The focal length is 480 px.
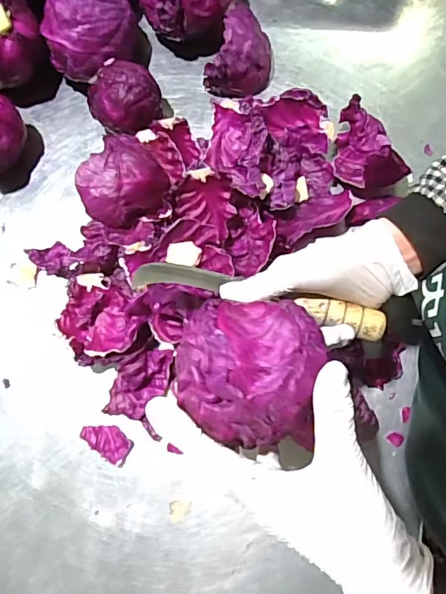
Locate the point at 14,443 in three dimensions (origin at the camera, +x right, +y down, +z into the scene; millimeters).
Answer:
(-215, 148, 542)

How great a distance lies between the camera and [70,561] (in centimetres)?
52.0

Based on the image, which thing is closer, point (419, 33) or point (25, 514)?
point (25, 514)

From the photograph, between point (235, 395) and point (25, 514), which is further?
point (25, 514)

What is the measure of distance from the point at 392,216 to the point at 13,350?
1.401 ft

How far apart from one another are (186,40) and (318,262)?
0.386 m

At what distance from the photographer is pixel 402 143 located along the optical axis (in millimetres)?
560

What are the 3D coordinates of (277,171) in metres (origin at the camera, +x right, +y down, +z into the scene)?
(0.063, -0.147, 0.535)

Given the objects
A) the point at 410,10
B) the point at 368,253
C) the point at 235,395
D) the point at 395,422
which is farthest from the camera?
the point at 410,10

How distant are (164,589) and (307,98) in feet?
1.731

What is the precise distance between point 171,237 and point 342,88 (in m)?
0.316

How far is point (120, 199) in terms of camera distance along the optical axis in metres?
0.497

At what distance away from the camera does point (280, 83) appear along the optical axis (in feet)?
1.932

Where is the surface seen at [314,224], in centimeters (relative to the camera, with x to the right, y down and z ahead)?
(10.3, -8.5, 52.7)

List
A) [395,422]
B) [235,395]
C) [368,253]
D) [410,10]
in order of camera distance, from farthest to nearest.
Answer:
[410,10], [395,422], [368,253], [235,395]

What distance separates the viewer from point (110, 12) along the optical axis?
52.9 centimetres

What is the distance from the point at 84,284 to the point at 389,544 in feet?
1.241

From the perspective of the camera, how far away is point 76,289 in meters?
0.529

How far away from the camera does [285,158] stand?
53.4cm

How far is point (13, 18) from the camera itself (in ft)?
1.725

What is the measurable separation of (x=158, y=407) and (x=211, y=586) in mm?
173

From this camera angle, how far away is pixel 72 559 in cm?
52.0
